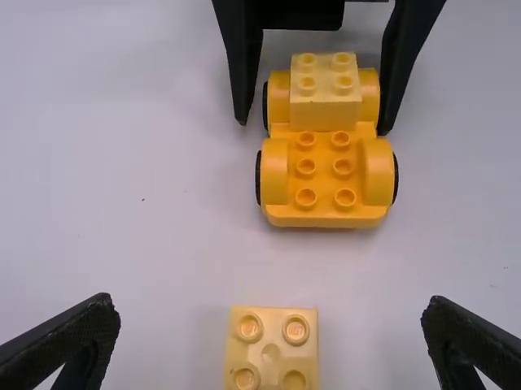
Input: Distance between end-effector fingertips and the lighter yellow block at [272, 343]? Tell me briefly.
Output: Measured at the fingertips, my distance to the lighter yellow block at [272, 343] is 19 millimetres.
